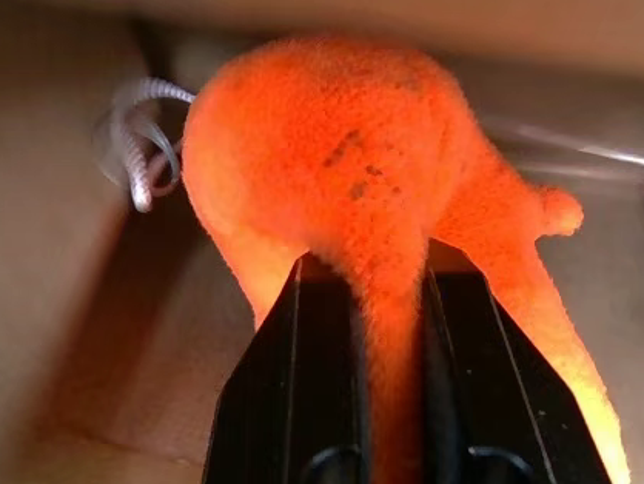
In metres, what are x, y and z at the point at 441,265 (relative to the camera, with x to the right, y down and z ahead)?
(0.015, 0.003, 0.078)

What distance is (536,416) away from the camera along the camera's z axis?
64 millimetres

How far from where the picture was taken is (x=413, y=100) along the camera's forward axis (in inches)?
3.78

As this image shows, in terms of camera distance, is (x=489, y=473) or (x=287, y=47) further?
(x=287, y=47)

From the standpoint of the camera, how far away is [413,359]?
0.247 ft

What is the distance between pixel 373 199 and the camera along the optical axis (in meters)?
0.08

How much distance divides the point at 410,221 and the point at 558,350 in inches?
1.72

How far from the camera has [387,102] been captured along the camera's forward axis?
0.09 meters

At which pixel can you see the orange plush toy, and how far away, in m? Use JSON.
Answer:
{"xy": [338, 159], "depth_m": 0.087}

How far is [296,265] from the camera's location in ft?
0.27

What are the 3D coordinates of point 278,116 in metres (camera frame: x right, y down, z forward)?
(-0.007, -0.019, 0.093)

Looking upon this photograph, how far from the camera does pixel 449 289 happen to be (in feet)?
0.25

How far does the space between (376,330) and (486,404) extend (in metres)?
0.02

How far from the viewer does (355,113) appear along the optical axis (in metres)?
0.09

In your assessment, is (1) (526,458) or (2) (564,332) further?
(2) (564,332)
